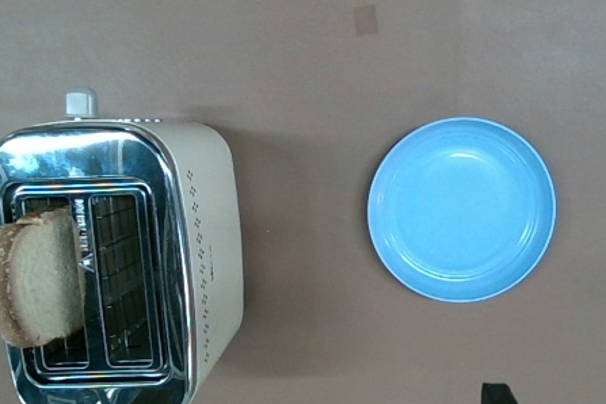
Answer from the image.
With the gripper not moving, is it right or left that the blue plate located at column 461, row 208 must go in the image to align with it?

left

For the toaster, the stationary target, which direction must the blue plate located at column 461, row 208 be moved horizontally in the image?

left

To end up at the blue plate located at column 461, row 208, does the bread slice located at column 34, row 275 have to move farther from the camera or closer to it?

farther

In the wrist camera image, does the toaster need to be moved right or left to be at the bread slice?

left

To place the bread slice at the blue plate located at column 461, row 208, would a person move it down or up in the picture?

up

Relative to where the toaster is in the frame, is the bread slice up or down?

down

